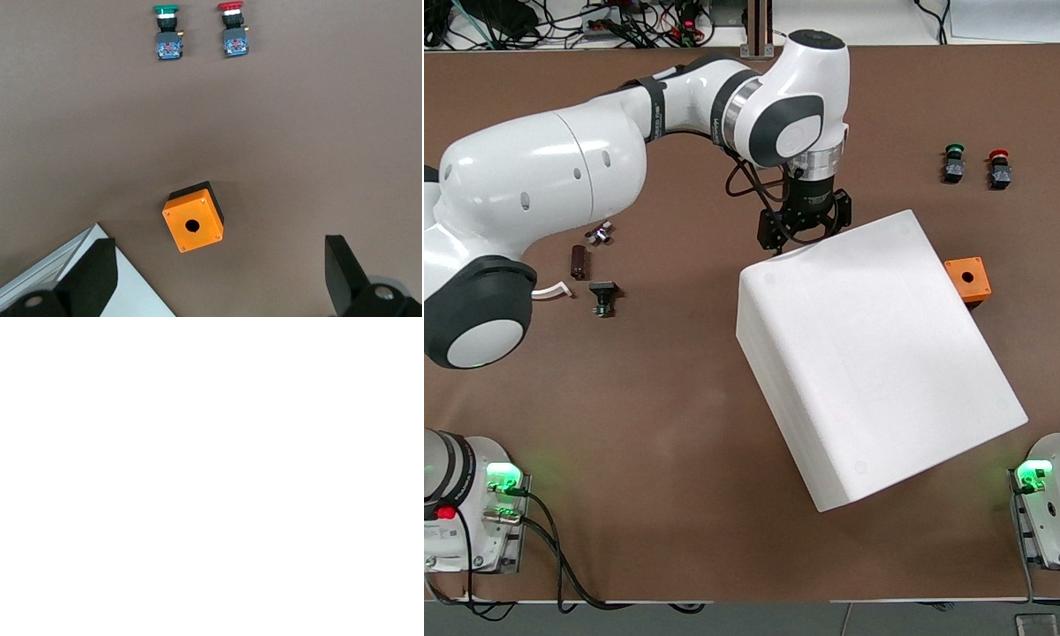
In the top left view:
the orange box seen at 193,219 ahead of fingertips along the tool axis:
367 millimetres.
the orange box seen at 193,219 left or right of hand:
Left.
